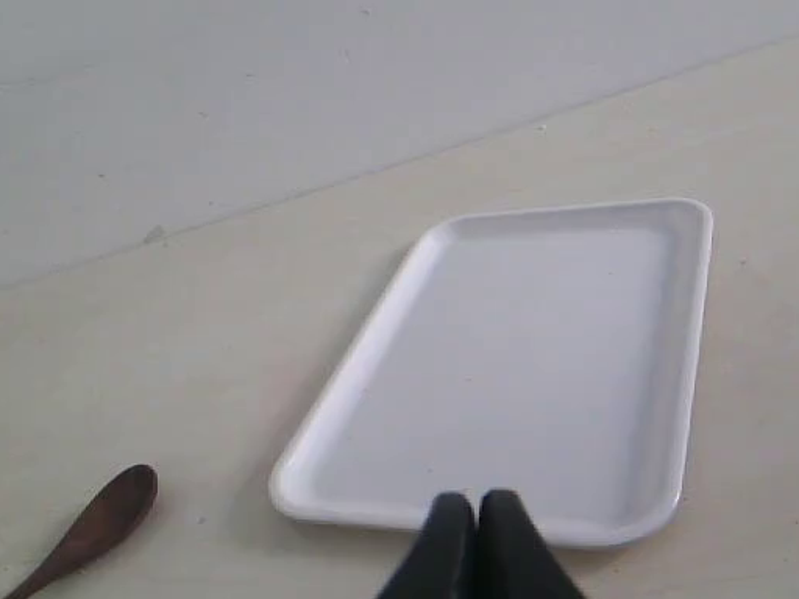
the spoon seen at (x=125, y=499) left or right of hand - Left.
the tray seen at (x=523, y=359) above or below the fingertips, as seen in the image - Above.
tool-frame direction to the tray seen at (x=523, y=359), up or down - Down.
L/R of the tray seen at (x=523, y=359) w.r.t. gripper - Right.
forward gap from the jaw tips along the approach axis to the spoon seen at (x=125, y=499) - 24.0 cm.
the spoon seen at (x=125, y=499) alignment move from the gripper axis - 17.6 cm to the left; 14.0 cm down.
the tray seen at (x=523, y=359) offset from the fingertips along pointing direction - 28.2 cm.
